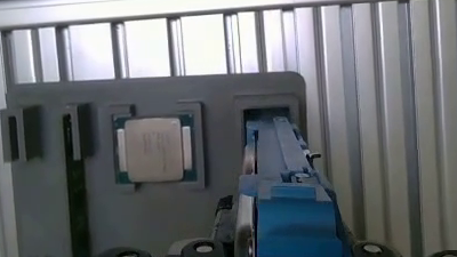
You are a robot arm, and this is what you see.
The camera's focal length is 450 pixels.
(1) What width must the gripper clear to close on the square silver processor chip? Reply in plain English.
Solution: That'd be about 3.8 cm.
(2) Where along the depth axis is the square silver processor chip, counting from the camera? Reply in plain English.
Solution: The camera is 29.4 cm from the square silver processor chip.
